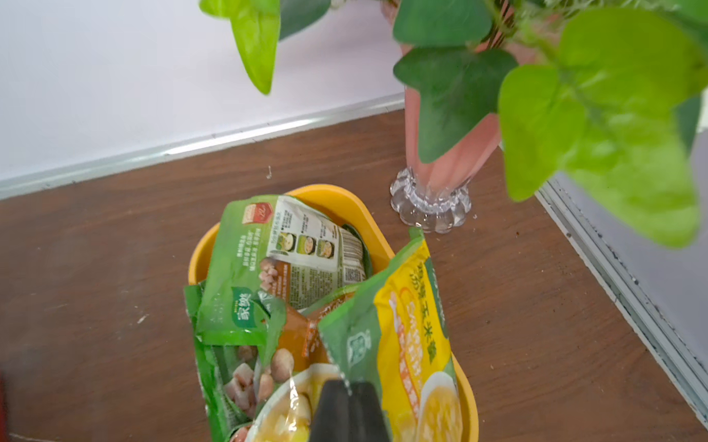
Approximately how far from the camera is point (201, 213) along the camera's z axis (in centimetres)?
41.2

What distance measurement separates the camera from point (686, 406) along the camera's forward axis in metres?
0.333

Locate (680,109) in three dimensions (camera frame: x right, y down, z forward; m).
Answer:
(0.088, -0.029, 0.098)

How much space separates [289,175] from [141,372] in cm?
25.6

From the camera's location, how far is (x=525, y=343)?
35.3 cm

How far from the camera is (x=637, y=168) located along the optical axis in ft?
0.336

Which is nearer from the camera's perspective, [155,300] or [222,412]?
[222,412]

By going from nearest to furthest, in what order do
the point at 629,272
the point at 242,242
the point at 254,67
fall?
the point at 254,67 → the point at 242,242 → the point at 629,272

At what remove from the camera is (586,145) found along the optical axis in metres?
0.106

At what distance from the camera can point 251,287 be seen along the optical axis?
0.917 ft

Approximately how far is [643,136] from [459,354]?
279 millimetres

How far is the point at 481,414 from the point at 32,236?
0.511 metres

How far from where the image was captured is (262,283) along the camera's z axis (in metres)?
0.283

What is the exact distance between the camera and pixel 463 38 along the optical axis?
5.42 inches

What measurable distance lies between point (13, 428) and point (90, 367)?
6.4 centimetres

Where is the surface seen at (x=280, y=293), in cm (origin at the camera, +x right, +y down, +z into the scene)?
(-6.1, 5.4, 28.4)

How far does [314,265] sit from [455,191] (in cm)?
18.0

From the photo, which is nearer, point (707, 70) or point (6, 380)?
point (707, 70)

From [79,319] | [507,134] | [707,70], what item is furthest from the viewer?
[79,319]

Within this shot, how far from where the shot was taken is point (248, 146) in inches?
18.71

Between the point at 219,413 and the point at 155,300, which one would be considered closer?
the point at 219,413

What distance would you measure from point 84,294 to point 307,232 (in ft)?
0.817

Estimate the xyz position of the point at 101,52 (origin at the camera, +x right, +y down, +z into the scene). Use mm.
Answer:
(-277, -173, 346)
